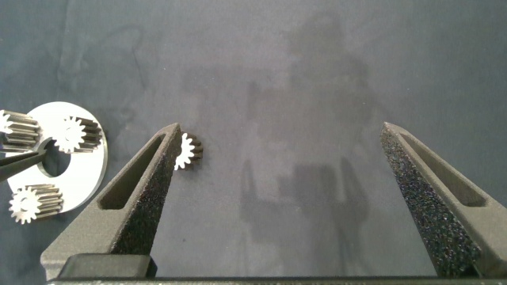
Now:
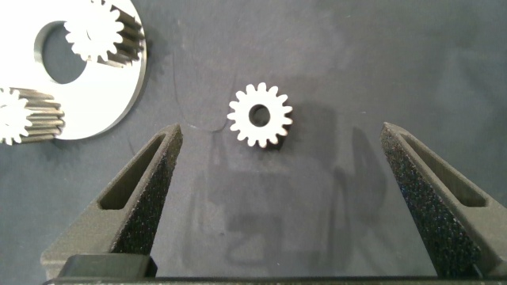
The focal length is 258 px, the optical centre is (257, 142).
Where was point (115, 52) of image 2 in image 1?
[83, 142]
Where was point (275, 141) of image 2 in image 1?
[187, 160]
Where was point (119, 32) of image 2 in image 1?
[83, 130]
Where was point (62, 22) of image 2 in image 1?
[51, 138]
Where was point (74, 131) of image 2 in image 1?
[70, 203]
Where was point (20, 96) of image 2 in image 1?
[32, 189]
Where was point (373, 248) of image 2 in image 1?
[280, 209]
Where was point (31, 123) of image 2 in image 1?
[41, 204]
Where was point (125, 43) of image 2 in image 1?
[88, 135]
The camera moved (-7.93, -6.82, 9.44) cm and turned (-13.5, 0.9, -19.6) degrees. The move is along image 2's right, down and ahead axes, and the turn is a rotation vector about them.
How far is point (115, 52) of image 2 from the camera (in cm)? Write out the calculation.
In image 1: (83, 142)
Lens distortion: small
Without the rotation = (83, 142) rotated by (13.5, -0.9, 19.6) degrees = (88, 17)
Parallax in y = 17 − 52 = -35 px
Pixels from centre = 17 − 142 = -125 px
Depth = (focal length × move down − pixels from centre × move ahead) ÷ parallax = (258 × (-6.82) − (-125) × 9.44) ÷ (-35) = (-1759.56 − (-1180)) ÷ (-35) = -579.56 ÷ (-35) = 16.6 cm
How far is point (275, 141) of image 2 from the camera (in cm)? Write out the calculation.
In image 1: (187, 160)
Lens distortion: small
Without the rotation = (187, 160) rotated by (13.5, -0.9, 19.6) degrees = (190, 74)
Parallax in x = 190 − 275 = -85 px
Pixels from centre = 190 − 257 = -67 px
Depth = (focal length × move right − pixels from centre × move ahead) ÷ parallax = (258 × (-7.93) − (-67) × 9.44) ÷ (-85) = (-2045.94 − (-632.48)) ÷ (-85) = -1413.46 ÷ (-85) = 16.6 cm
